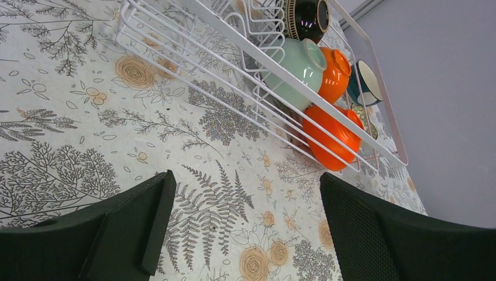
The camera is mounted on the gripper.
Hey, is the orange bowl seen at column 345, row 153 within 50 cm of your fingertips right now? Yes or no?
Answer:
Yes.
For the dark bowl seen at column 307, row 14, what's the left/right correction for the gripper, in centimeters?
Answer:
Probably 9 cm right.
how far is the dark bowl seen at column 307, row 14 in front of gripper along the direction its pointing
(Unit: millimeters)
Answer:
About 324 mm.
